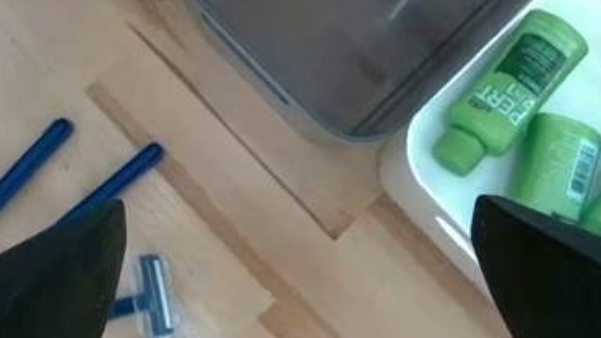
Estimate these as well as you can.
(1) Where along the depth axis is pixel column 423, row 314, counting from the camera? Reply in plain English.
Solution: Around 0.289 m.
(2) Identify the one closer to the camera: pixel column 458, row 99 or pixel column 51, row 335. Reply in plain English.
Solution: Going with pixel column 51, row 335.
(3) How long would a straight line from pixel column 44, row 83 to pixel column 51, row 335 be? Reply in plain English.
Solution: Roughly 0.244 m.
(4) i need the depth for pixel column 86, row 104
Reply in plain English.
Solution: It's roughly 0.284 m from the lens.
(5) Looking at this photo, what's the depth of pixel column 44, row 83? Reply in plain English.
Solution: Looks like 0.282 m.
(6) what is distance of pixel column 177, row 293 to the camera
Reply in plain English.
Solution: Looks like 0.277 m.
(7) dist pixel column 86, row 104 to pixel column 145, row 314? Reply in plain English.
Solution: My estimate is 0.117 m.
